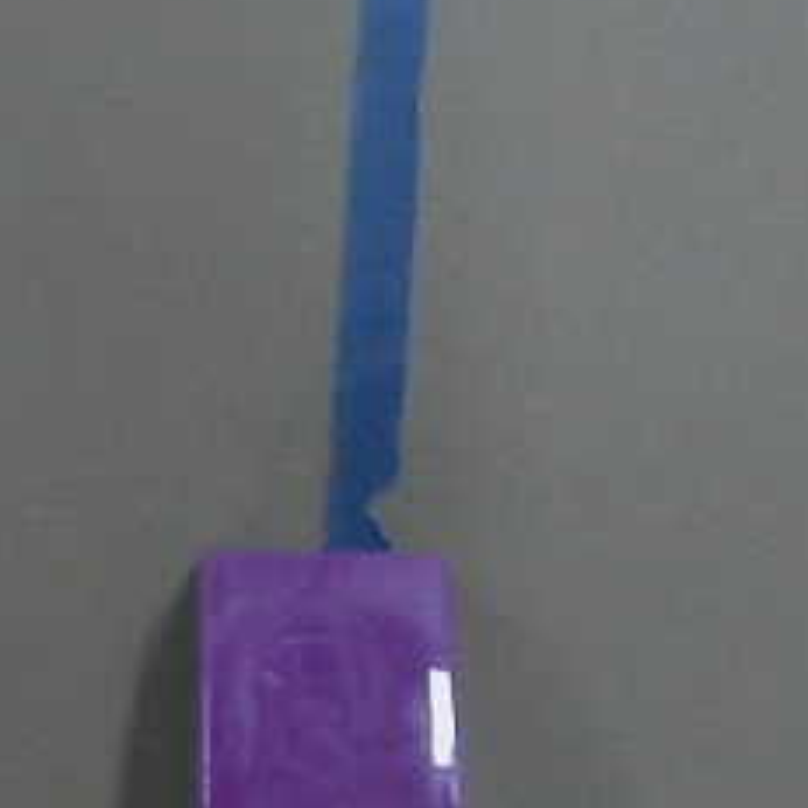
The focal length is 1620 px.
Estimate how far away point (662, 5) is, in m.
0.227
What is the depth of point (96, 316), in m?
0.223
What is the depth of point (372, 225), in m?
0.224
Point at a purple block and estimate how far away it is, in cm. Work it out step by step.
Location: (330, 648)
Opposite edges: (204, 718), (456, 718)
Span in the image = 456 - 204 = 252 px
Physical span ≈ 2.9 cm
Distance = focal length * physical span / span in the image = 1620 * 2.9 / 252 = 18.6 cm
